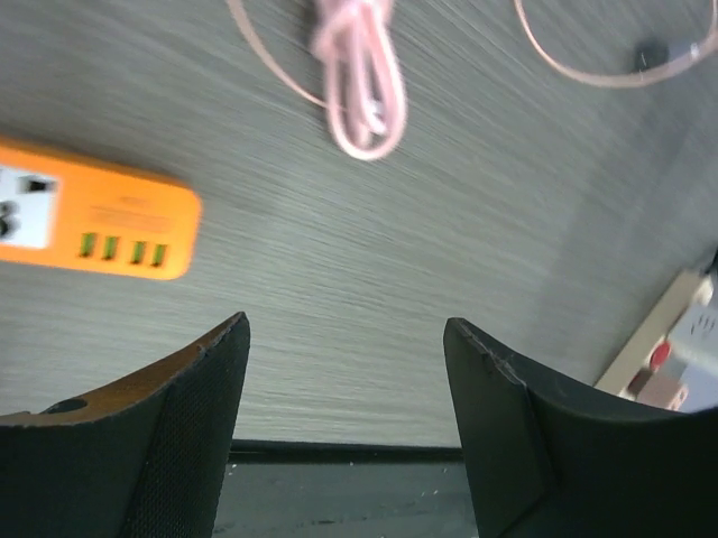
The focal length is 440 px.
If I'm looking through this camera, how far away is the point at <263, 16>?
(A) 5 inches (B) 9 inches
B
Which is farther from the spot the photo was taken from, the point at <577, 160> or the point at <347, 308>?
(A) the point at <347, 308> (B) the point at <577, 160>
B
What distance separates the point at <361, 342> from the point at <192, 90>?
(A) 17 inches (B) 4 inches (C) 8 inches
C
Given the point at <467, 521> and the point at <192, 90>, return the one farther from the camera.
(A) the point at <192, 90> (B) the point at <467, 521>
B
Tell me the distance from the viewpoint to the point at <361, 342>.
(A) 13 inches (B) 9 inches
A
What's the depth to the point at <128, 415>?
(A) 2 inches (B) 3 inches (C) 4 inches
B
